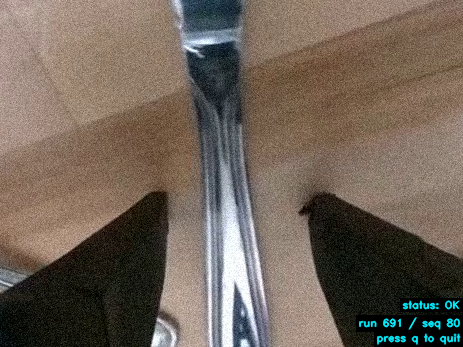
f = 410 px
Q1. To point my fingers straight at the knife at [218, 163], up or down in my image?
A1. Go up to aim at the knife at [218, 163].

